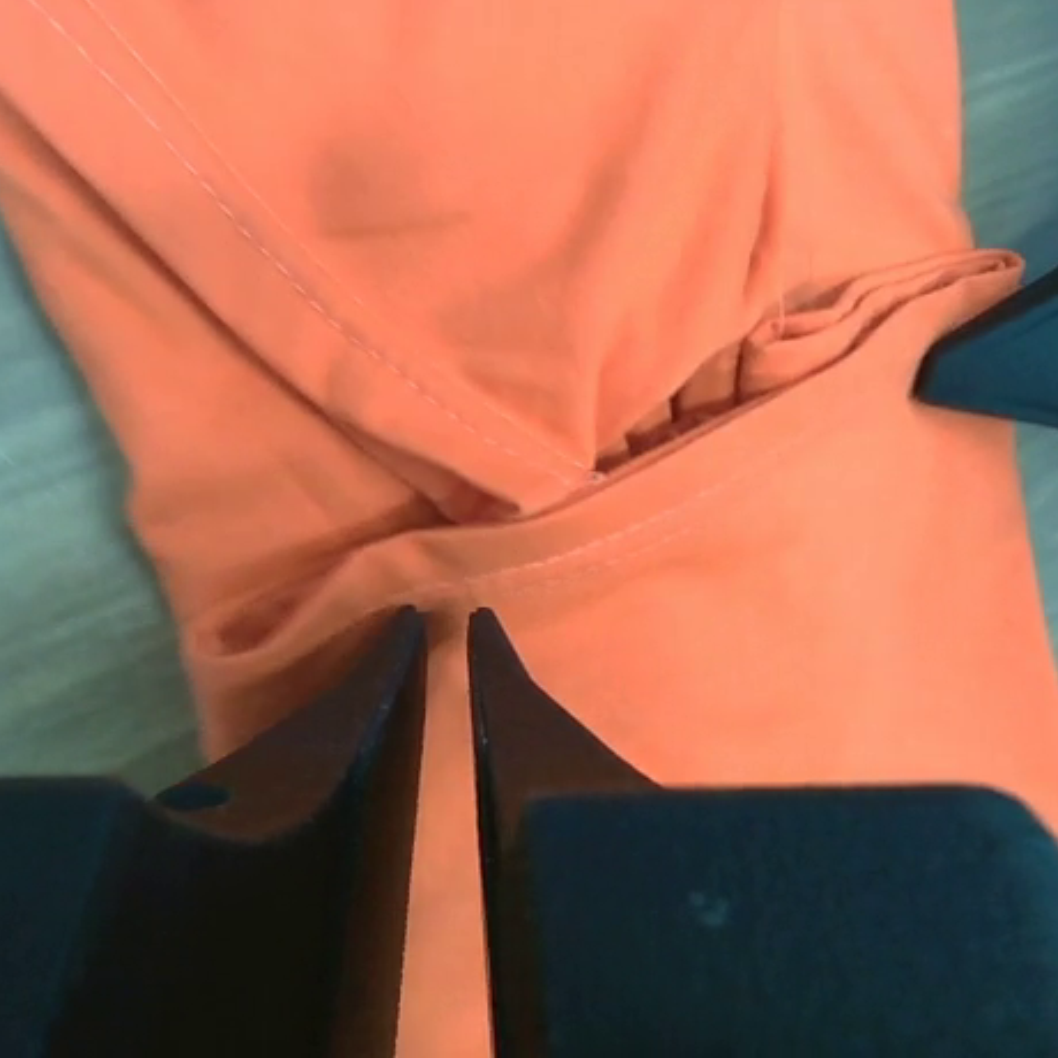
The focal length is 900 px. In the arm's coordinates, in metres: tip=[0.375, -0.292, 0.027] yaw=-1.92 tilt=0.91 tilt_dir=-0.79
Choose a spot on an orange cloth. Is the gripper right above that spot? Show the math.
Orange cloth: at (523, 286)
Spot straight below the gripper: (437, 613)
Error right in the image ≈ 0.018 m
Error up in the image ≈ 0.056 m
Image right, in the arm's axes = (cos(yaw), sin(yaw)) = (cos(-1.92), sin(-1.92)) = (-0.342, -0.940)
Image up, in the arm's axes = (-sin(yaw), cos(yaw)) = (0.940, -0.342)
Move = error right · image right + error up · image up = 0.018 · (-0.342, -0.940) + 0.056 · (0.940, -0.342) = (0.046, -0.036) m
Target = tip + move = (0.375, -0.292) + (0.046, -0.036) = (0.421, -0.328) m
Distance to move = √(0.046² + (-0.036)²) = 0.058 m
Lined up (within 0.02 m)? 0.058 ≥ 0.02, so no
